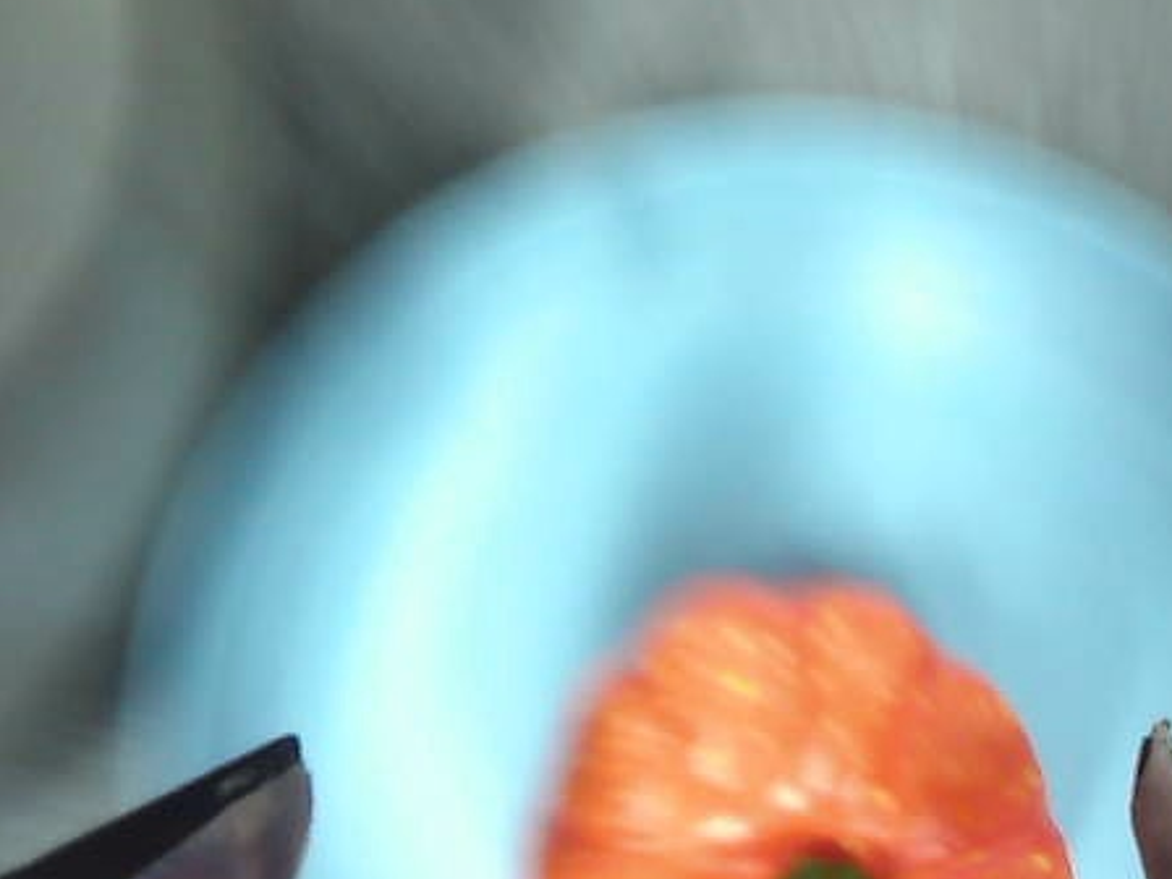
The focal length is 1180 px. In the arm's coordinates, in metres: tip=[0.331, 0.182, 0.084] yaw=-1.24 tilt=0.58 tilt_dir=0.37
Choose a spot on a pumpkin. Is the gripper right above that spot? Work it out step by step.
Pumpkin: pixel (788, 835)
Spot straight below the gripper: (728, 771)
Offset right in the image ≈ 0.008 m
Offset up in the image ≈ -0.008 m
Image right, in the arm's axes = (cos(yaw), sin(yaw)) = (cos(-1.24), sin(-1.24)) = (0.325, -0.946)
Image up, in the arm's axes = (-sin(yaw), cos(yaw)) = (0.946, 0.325)
Move = offset right × image right + offset up × image up = 0.008 × (0.325, -0.946) + (-0.008) × (0.946, 0.325) = (-0.005, -0.010) m
Target = tip + move = (0.331, 0.182) + (-0.005, -0.010) = (0.326, 0.172) m
Length of the move = √((-0.005)² + (-0.010)²) = 0.011 m
Lined up (within 0.02 m)? 0.011 < 0.02, so yes
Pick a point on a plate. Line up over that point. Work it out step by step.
Plate: pixel (788, 364)
Spot straight below the gripper: (728, 771)
Offset right in the image ≈ 0.010 m
Offset up in the image ≈ 0.074 m
Image right, in the arm's axes = (cos(yaw), sin(yaw)) = (cos(-1.24), sin(-1.24)) = (0.325, -0.946)
Image up, in the arm's axes = (-sin(yaw), cos(yaw)) = (0.946, 0.325)
Move = offset right × image right + offset up × image up = 0.010 × (0.325, -0.946) + 0.074 × (0.946, 0.325) = (0.073, 0.015) m
Target = tip + move = (0.331, 0.182) + (0.073, 0.015) = (0.404, 0.197) m
Length of the move = √(0.073² + 0.015²) = 0.075 m
Lined up before the move (within 0.02 m)? 0.075 ≥ 0.02, so no
